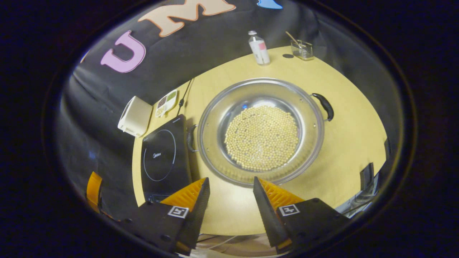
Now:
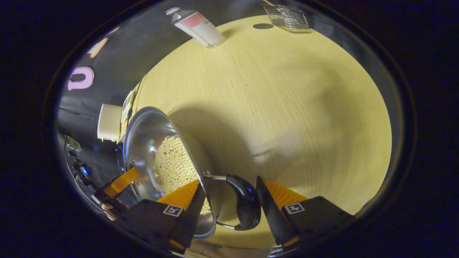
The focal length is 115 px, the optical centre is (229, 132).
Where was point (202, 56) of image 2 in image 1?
[258, 70]
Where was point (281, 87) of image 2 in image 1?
[307, 85]
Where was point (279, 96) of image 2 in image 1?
[307, 87]
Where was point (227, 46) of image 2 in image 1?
[273, 66]
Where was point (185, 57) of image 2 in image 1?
[242, 69]
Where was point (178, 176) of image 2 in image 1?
[259, 133]
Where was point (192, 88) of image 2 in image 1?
hidden
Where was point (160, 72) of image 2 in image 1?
[217, 77]
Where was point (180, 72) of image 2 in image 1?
[244, 77]
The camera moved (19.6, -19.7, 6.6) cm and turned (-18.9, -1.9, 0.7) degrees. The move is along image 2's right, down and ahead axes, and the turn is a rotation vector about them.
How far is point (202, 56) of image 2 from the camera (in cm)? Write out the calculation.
Same point in image 1: (258, 70)
Lens distortion: too large to triangulate
Depth: about 22.3 cm
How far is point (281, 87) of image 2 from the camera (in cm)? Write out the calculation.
Same point in image 1: (307, 85)
Lens distortion: too large to triangulate
Depth: about 14.7 cm
